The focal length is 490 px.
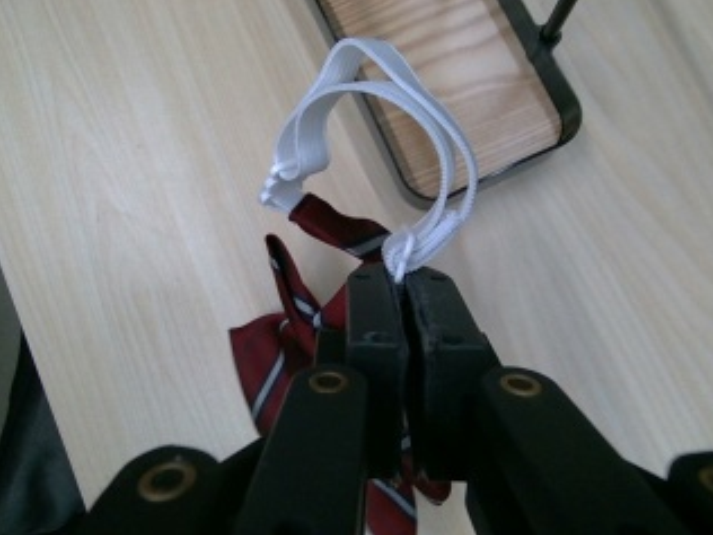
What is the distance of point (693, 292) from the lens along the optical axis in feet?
0.90

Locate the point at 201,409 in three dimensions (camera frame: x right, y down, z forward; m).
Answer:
(-0.087, 0.079, 0.272)

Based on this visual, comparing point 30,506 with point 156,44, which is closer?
point 156,44

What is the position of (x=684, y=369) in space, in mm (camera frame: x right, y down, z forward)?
(179, 56, 270)

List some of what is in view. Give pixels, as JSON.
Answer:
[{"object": "bow", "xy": [289, 323]}]

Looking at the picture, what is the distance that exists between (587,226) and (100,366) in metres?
0.29

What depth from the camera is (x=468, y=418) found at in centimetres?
7.7

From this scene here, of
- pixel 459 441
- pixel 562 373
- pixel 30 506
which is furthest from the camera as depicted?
pixel 30 506

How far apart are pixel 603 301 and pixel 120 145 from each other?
0.954 feet

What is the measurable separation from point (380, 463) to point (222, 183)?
0.23m

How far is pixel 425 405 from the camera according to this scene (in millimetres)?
78

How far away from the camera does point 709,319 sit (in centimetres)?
27.1

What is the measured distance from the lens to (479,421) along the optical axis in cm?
7.2

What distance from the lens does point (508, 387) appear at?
71 mm

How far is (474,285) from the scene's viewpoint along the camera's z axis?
0.905 feet

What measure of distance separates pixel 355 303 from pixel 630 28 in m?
0.29

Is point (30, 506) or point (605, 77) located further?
point (30, 506)

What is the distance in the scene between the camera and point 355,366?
0.255 ft
